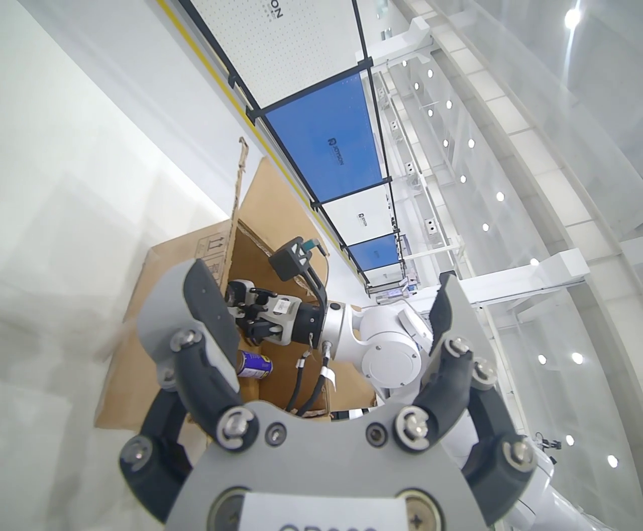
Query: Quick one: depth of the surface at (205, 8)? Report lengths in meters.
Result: The camera is 1.494 m from the surface at (205, 8).
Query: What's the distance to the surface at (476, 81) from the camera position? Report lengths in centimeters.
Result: Roughly 506.6 cm from the viewpoint.
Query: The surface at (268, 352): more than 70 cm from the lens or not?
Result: nope
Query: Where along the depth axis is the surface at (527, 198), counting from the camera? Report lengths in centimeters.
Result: 493.9 cm or so.
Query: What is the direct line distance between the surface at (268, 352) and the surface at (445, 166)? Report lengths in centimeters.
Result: That's roughly 782.0 cm.
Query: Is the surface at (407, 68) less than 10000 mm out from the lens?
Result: yep
